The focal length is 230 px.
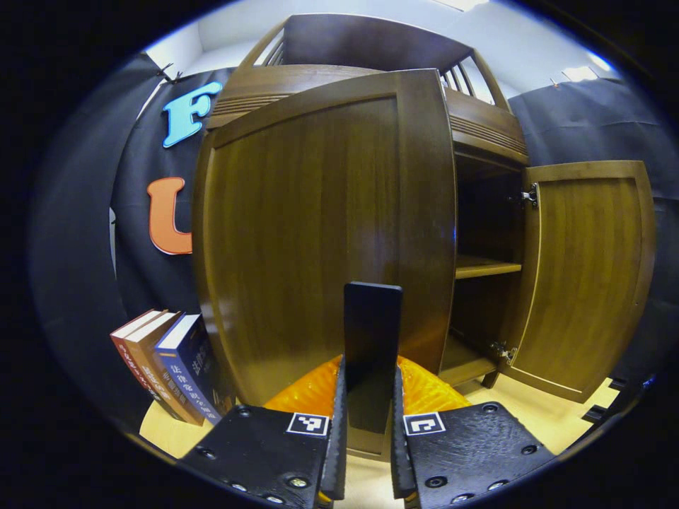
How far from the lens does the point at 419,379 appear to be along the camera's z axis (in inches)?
3.72

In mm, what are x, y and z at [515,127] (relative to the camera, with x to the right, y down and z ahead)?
(336, -295, 277)

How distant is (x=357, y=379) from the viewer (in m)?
0.110

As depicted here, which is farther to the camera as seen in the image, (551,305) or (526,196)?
(526,196)

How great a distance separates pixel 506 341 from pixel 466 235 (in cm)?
31.2

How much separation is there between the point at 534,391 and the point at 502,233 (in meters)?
0.468

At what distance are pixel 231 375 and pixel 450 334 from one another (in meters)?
0.597

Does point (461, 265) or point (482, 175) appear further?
point (482, 175)

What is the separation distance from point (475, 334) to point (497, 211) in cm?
35.0

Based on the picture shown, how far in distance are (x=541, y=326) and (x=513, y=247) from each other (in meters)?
0.184

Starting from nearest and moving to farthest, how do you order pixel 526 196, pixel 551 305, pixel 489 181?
pixel 551 305, pixel 526 196, pixel 489 181

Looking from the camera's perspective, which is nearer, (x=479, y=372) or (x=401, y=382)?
(x=401, y=382)

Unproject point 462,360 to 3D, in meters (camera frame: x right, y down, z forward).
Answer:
(0.289, 0.295, 0.431)

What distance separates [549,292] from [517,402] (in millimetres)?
325

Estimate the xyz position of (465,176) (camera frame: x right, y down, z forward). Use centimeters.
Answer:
(26.8, -19.8, 41.3)

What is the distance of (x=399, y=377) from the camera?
0.325ft

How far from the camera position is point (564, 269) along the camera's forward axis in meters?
0.227

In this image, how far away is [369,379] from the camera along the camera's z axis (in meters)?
0.108

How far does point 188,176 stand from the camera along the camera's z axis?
0.584 meters

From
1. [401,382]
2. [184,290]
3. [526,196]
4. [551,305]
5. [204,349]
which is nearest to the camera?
[401,382]

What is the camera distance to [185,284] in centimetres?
62.0

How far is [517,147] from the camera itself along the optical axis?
278mm

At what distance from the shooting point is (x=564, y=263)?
0.227 metres
